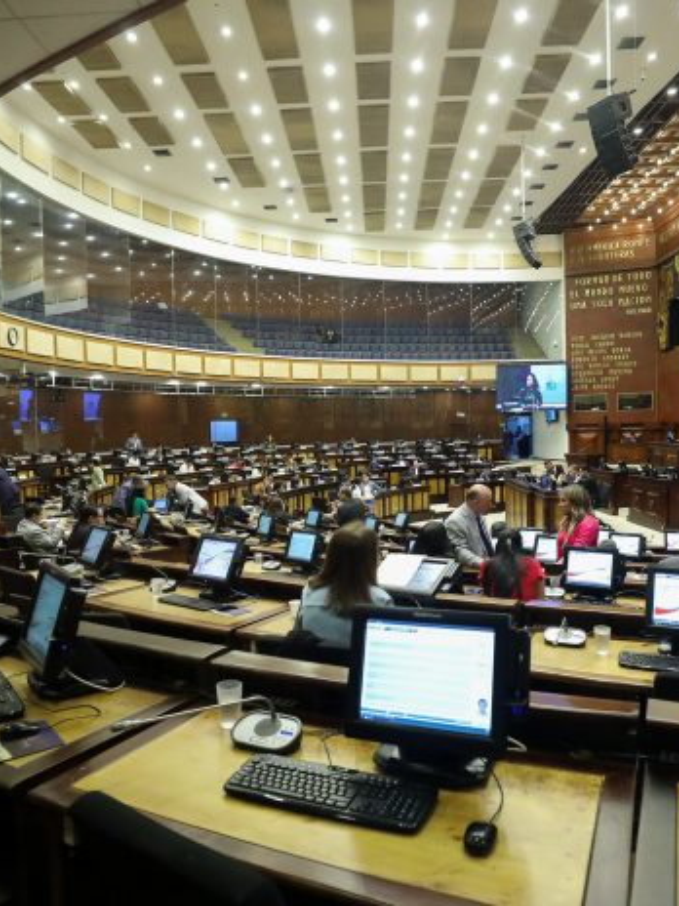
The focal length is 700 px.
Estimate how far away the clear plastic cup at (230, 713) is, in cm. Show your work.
Edges: (228, 678), (228, 731)
Physical size: about 18.2 cm
Size in the image = 731 - 678 = 53 px
Depth = focal length * physical size / size in the image = 700 * 18.2 / 53 = 240.4 cm
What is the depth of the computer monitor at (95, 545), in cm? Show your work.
Edges: (105, 526), (88, 569)
Physical size: about 35.0 cm
Size in the image = sqrt((105 - 88)^2 + (569 - 526)^2) = 46 px
Depth = focal length * physical size / size in the image = 700 * 35.0 / 46 = 532.6 cm
